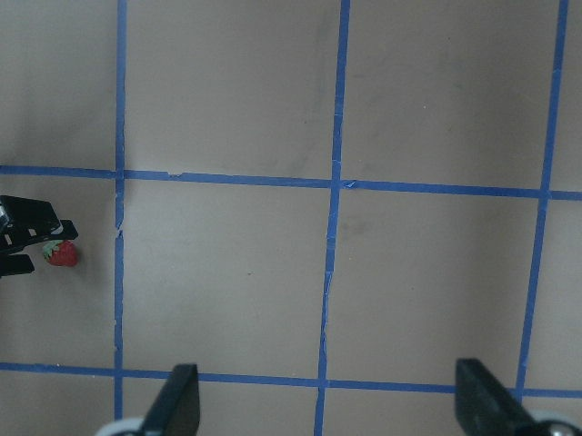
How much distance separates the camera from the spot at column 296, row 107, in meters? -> 0.466 meters
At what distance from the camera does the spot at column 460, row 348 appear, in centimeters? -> 49.9 centimeters
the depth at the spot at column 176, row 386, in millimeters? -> 128 millimeters
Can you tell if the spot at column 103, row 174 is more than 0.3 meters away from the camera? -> yes
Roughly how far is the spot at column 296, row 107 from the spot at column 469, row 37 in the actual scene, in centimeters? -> 20.2 centimeters
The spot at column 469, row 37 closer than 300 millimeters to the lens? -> no
